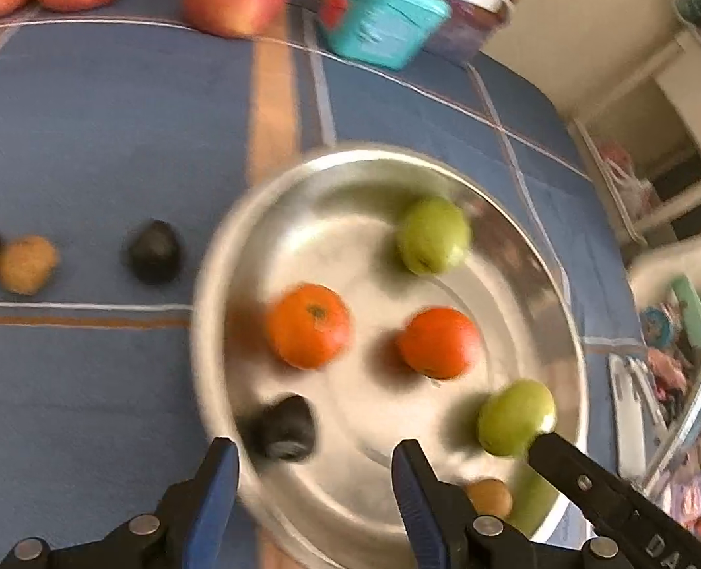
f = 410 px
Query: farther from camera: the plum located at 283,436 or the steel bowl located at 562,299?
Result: steel bowl
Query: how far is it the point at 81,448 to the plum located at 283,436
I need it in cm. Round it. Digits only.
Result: 8
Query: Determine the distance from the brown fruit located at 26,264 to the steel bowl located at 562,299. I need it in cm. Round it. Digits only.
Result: 30
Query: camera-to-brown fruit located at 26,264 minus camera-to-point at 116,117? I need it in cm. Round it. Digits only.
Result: -6
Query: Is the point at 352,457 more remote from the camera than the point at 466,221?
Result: No
